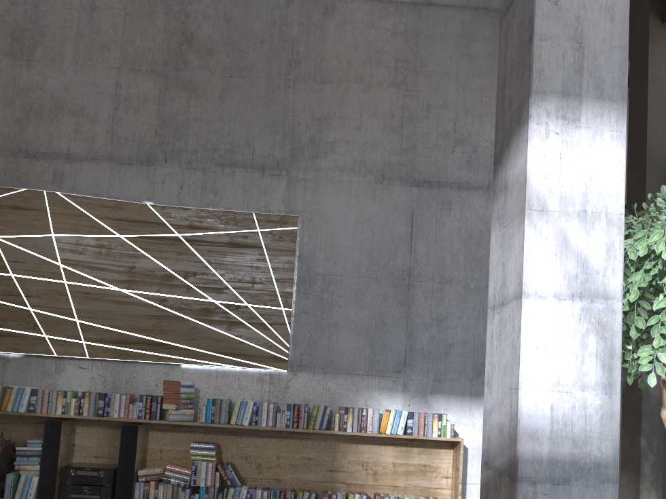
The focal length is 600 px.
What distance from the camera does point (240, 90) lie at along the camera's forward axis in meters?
6.22

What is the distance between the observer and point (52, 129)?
6.07 meters

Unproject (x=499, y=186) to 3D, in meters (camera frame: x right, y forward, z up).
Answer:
(0.78, 2.87, 0.29)

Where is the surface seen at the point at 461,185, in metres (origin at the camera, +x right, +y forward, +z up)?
(1.27, 6.07, 0.63)

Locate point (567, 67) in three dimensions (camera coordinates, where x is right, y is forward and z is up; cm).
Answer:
(97, 259, 74)

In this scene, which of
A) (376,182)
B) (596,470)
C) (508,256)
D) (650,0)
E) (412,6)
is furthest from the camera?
(412,6)

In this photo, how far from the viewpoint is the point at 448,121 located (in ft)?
20.4

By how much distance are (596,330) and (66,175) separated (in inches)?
206

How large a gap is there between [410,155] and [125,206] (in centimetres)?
282

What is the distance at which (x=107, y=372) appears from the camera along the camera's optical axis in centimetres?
555

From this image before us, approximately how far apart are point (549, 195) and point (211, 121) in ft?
14.2

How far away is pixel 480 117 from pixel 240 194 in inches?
99.0

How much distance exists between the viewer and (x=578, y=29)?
2629mm

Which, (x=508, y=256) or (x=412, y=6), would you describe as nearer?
(x=508, y=256)

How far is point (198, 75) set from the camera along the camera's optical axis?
623 cm

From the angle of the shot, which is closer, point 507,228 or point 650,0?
point 507,228

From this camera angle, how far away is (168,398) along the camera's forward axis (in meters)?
5.27

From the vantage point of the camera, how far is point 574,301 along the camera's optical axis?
7.77 ft

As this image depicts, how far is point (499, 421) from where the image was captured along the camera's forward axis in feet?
8.14

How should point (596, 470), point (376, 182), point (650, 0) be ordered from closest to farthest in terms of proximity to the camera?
point (596, 470)
point (650, 0)
point (376, 182)

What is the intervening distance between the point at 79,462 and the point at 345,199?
3548 mm

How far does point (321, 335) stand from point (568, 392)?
357 cm

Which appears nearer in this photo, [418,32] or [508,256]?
[508,256]
